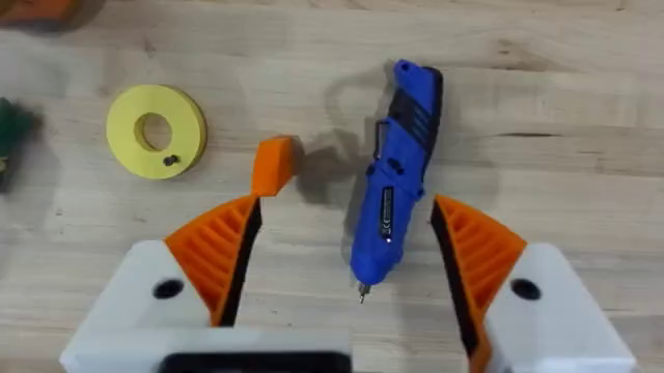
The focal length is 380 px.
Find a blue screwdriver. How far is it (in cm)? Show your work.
Position in the image: (399, 187)
Edge pixels: (370, 285), (421, 67)
Size in the image = sqrt((421 - 370)**2 + (285 - 67)**2) = 224 px
Actual size ~ 20.1 cm
Depth = focal length * actual size / size in the image = 380 * 20.1 / 224 = 34.1 cm
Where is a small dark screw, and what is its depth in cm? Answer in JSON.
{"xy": [169, 161], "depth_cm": 35.4}
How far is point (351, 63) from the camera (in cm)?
35.3
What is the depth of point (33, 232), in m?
0.395
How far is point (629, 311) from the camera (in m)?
0.393
